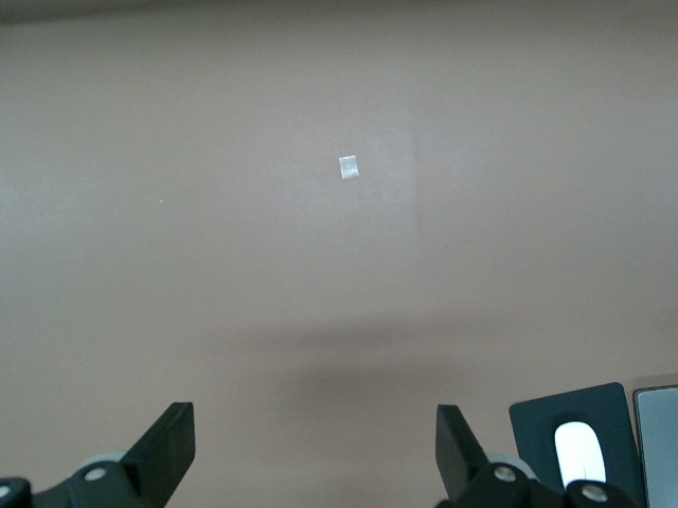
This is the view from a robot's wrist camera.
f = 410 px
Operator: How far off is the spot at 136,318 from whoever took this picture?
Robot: 611 millimetres
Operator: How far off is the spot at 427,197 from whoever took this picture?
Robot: 571 millimetres
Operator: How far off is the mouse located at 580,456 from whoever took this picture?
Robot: 561 millimetres
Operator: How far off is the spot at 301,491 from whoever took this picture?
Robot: 612 millimetres
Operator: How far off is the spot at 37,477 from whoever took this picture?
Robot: 639 millimetres
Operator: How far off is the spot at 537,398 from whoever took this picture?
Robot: 577 millimetres
